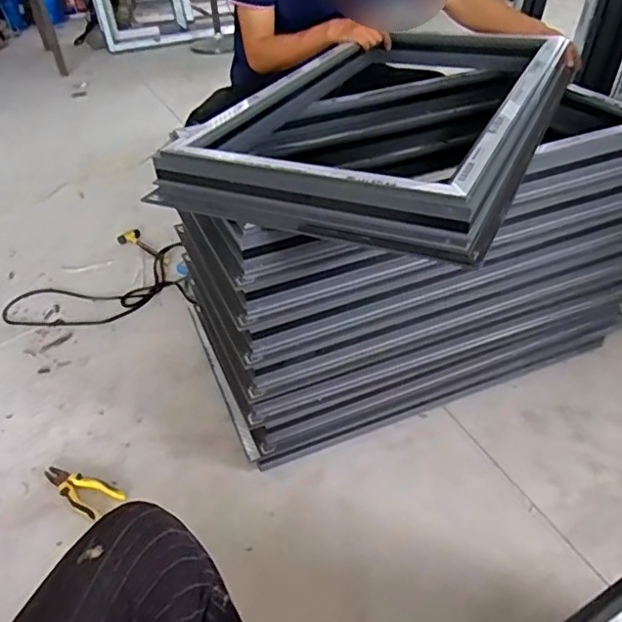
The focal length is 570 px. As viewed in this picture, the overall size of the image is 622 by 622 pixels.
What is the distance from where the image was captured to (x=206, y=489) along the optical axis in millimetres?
1150

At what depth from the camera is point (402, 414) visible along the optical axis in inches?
48.63

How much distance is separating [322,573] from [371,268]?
1.734 feet

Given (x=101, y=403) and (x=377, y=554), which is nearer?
(x=377, y=554)

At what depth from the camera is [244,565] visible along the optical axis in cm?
100.4

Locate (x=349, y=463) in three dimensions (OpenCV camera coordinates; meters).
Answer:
(0.079, 0.310, 1.161)

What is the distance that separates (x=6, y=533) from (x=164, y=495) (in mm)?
307

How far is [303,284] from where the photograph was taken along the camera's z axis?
940 mm

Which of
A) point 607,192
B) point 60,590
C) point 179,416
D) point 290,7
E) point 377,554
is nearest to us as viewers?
point 60,590

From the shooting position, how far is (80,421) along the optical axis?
131.2cm

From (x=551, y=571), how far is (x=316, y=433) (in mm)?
474

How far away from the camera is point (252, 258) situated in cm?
86.5

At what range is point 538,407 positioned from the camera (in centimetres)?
124.8

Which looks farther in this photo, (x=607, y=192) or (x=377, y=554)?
(x=607, y=192)

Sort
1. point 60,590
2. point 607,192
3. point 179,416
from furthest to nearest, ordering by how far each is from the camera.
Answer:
1. point 179,416
2. point 607,192
3. point 60,590

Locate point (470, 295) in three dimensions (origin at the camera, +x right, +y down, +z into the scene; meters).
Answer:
(0.314, -0.030, 1.117)

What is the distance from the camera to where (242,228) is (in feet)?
2.78

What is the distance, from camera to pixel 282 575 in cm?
97.7

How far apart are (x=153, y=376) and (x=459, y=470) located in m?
0.74

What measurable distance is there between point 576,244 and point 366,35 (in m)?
0.69

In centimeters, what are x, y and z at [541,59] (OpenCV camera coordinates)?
(47.2, -51.6, 116.6)

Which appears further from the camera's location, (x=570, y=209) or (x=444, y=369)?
(x=444, y=369)

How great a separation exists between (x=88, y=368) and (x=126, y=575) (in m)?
1.05
